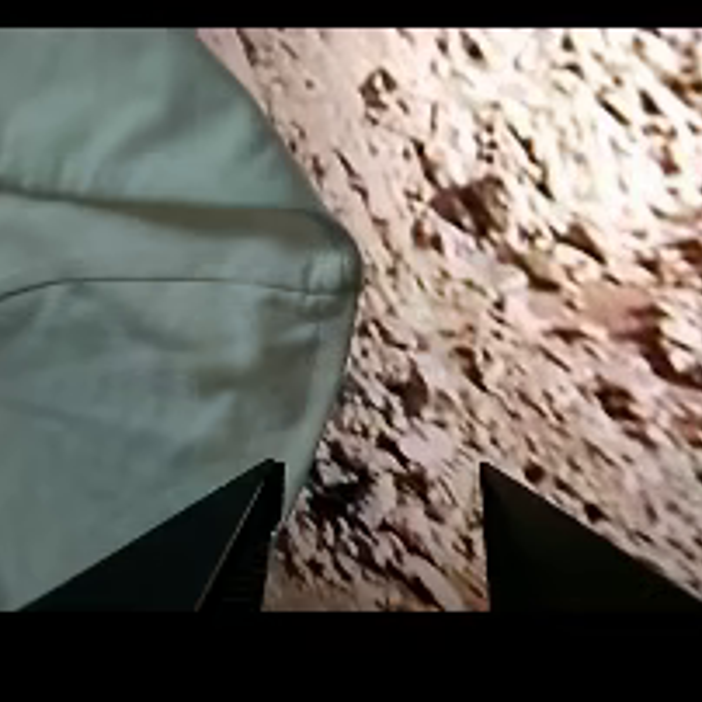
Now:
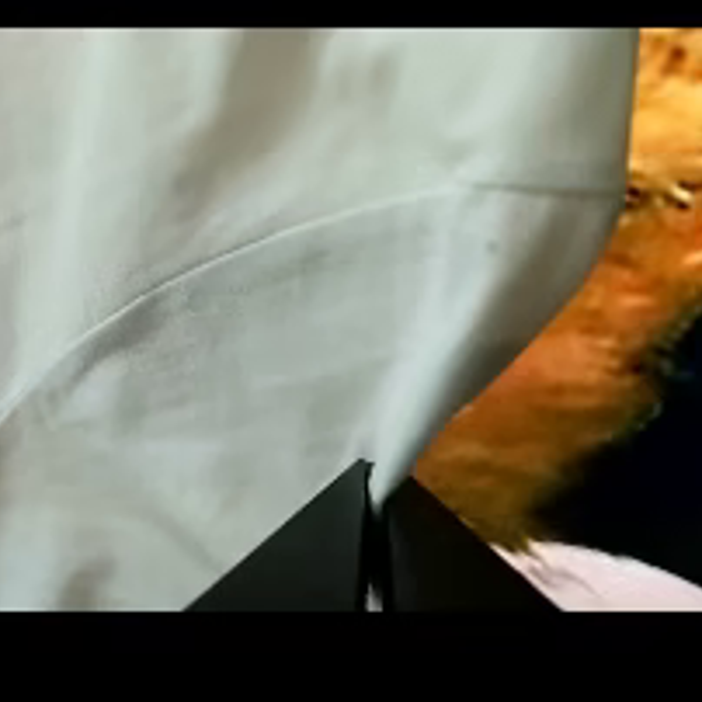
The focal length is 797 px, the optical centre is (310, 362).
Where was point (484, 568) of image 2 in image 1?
on the gripper
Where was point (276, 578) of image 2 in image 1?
on the gripper
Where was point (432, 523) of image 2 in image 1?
on the gripper
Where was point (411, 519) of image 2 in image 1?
on the gripper
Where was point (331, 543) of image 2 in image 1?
on the gripper
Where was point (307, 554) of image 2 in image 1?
on the gripper
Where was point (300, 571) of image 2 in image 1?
on the gripper
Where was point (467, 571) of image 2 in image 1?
on the gripper
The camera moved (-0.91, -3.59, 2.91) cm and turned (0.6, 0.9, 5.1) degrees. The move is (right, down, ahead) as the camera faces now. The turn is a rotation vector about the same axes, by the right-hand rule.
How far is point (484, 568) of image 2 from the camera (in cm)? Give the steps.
Same point in image 1: it moves with the camera, so can't triangulate
Depth: about 11.5 cm
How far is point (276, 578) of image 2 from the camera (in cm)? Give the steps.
Same point in image 1: it moves with the camera, so can't triangulate
Depth: about 11.1 cm
